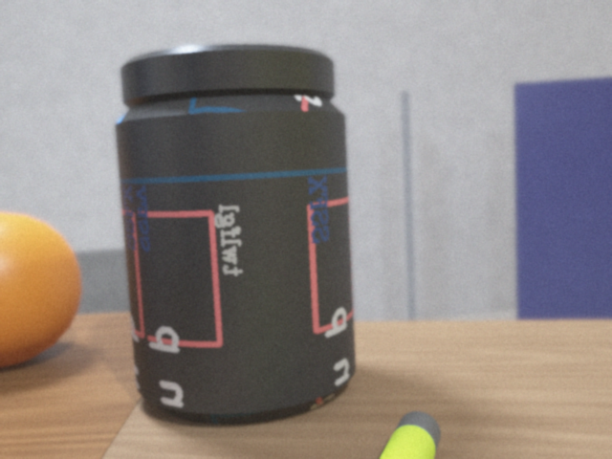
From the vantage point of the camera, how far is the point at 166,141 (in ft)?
0.600

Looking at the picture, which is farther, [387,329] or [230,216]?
[387,329]

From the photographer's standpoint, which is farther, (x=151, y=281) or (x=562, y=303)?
(x=562, y=303)

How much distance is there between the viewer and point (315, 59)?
0.195 metres

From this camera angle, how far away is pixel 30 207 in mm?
3304

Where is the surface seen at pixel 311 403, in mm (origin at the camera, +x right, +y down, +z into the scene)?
(2, 55, 198)

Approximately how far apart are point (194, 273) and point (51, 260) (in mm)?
101

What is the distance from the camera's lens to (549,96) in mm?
2741

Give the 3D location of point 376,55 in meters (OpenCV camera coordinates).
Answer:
(0.416, -1.027, 3.694)

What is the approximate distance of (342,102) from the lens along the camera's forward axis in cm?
367.1

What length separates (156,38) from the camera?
3.380 meters

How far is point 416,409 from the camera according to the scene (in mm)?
201

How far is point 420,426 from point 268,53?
0.371 feet

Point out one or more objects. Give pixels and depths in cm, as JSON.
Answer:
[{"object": "jar", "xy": [236, 230], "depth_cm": 18.3}]

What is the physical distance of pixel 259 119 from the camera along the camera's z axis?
0.181 meters

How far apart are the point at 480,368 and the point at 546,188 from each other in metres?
2.754

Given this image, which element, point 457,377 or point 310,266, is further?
point 457,377

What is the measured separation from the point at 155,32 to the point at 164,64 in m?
3.439
